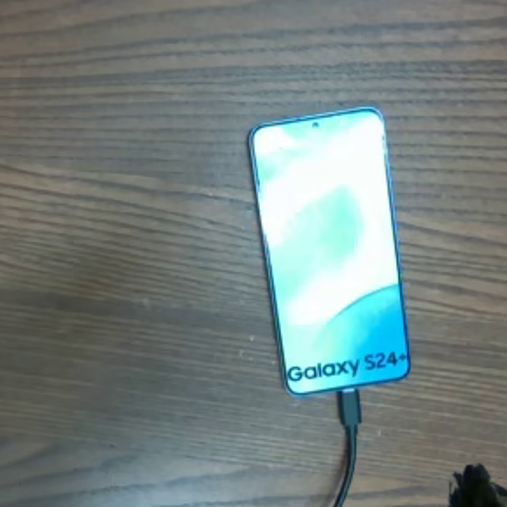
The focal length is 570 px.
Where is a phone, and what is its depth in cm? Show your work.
Location: (320, 155)
Edges: (314, 116), (350, 387)
Span in the image = sqrt((350 - 314)^2 + (387 - 116)^2) = 273 px
Physical span: about 15.7 cm
Distance = focal length * physical span / span in the image = 570 * 15.7 / 273 = 32.8 cm
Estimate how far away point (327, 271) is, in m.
0.33
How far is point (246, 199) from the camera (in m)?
0.33
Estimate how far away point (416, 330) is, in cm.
34.1
